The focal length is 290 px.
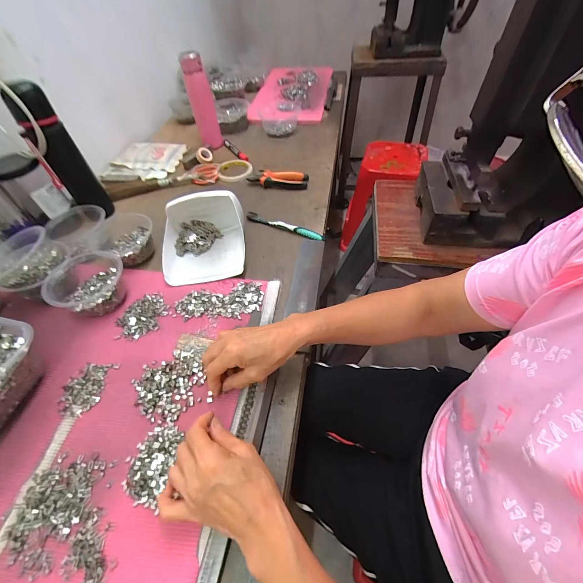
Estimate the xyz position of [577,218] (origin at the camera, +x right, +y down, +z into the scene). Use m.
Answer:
(0.248, -0.063, 0.248)

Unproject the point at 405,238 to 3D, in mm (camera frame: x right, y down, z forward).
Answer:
(249, -115, 623)

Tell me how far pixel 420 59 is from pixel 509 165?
103.0 cm

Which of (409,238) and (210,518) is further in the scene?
(409,238)

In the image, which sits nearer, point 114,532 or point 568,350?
point 568,350

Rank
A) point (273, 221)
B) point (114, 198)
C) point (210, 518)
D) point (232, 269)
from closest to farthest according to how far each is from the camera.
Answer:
point (210, 518)
point (232, 269)
point (273, 221)
point (114, 198)

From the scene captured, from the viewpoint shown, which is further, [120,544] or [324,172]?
[324,172]

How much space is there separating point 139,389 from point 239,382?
0.148m

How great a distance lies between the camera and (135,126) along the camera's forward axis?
0.989 meters

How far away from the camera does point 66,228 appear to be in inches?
24.87

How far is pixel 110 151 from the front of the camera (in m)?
1.067

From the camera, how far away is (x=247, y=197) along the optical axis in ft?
2.290

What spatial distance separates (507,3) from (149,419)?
2.325 metres

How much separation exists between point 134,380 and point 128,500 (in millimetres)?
141

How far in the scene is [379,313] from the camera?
38.8 cm

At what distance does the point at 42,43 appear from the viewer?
31.18 inches

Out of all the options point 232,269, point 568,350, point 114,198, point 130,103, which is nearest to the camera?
point 568,350

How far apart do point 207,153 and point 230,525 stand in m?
0.818

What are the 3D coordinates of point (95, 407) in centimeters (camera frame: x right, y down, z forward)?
(-26.2, 15.5, 38.3)

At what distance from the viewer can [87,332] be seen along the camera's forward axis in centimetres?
45.9

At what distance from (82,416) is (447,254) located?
0.672 meters

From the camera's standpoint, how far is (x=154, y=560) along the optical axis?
28.7 cm

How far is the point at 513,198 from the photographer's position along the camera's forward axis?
542 millimetres
